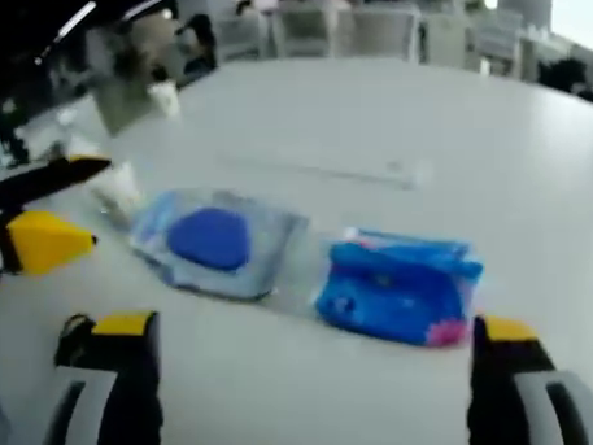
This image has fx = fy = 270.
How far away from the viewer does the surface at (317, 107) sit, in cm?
about 51.3cm

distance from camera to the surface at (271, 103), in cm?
about 56.1cm

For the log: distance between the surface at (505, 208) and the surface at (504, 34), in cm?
about 288.4cm

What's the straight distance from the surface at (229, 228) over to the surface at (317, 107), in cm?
about 34.1cm

